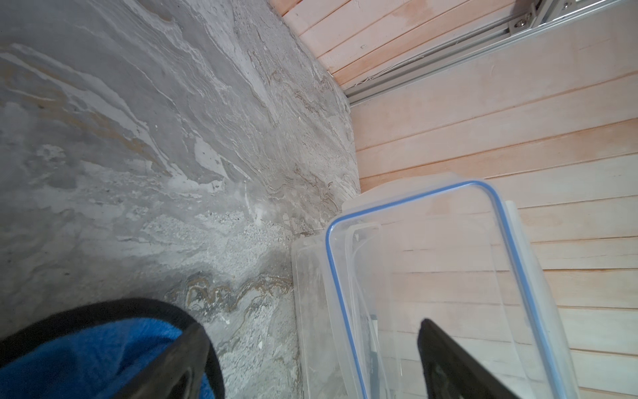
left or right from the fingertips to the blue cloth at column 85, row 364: left
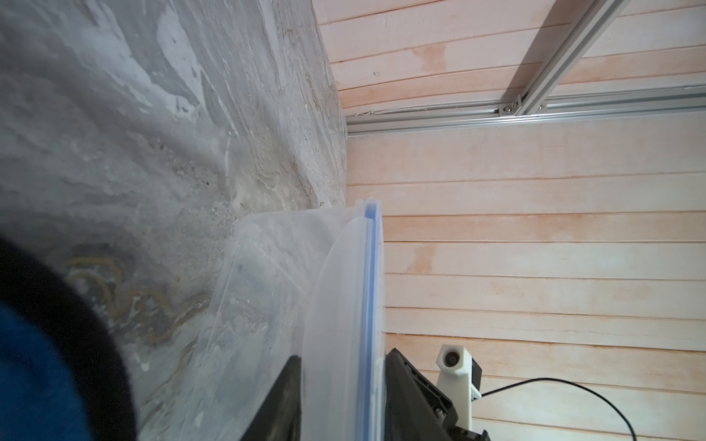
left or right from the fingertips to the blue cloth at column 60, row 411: left
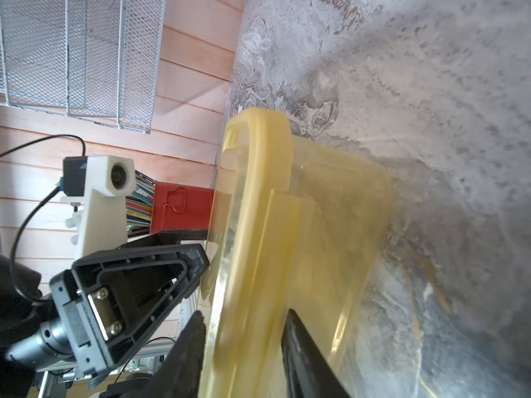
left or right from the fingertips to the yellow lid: right
